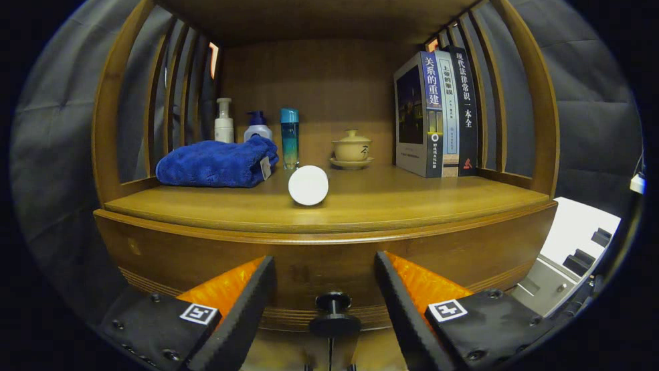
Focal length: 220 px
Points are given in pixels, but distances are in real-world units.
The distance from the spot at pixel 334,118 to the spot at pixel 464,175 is 37 centimetres.
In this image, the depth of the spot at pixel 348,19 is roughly 40 centimetres.
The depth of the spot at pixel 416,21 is 37 centimetres.
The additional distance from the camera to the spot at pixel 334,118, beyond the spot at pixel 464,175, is 20 centimetres.
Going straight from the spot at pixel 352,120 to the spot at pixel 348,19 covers 33 centimetres.
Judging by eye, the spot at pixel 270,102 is 56 centimetres from the camera.
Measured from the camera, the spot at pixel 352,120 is 57 centimetres away.
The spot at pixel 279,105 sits 56 centimetres from the camera.
